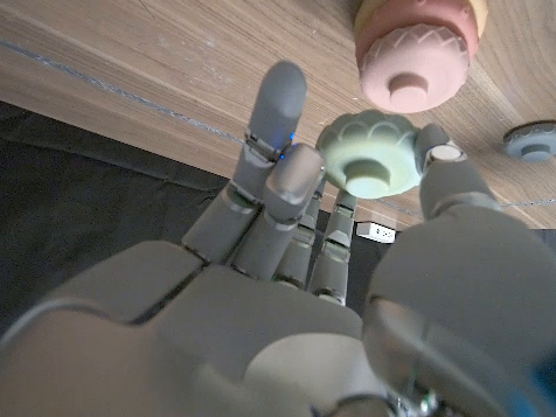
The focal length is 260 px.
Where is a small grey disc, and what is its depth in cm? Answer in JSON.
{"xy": [539, 140], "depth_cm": 29.2}
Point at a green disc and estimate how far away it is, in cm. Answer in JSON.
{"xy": [370, 158], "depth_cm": 12.7}
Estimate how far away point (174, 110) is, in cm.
40.3
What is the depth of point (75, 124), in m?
0.53
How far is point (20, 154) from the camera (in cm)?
49.5
